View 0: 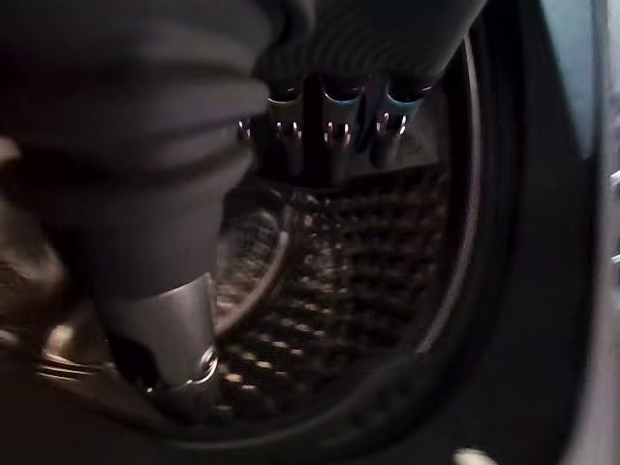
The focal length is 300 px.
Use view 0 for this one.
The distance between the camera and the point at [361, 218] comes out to 0.18 meters.
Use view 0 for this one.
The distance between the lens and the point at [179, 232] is 0.06 meters.
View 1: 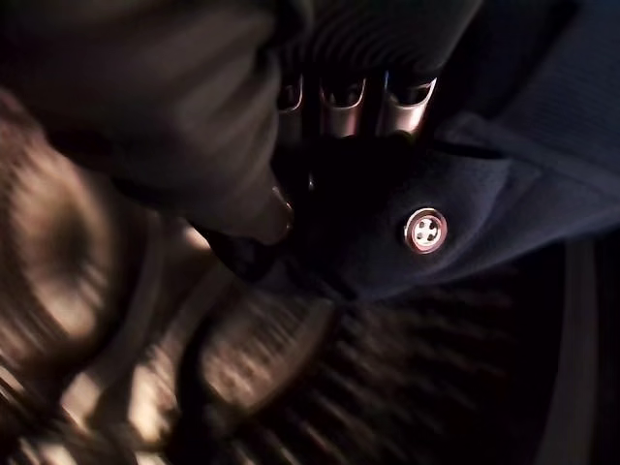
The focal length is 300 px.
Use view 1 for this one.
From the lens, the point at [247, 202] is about 0.09 meters away.
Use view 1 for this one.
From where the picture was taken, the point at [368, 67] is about 0.07 meters away.
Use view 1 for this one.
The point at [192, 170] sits 0.07 meters from the camera.
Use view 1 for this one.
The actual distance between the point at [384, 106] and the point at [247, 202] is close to 0.05 meters.
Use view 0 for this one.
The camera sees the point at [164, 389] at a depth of 0.09 meters.
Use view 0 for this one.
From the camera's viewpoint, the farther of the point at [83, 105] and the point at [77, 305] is the point at [77, 305].
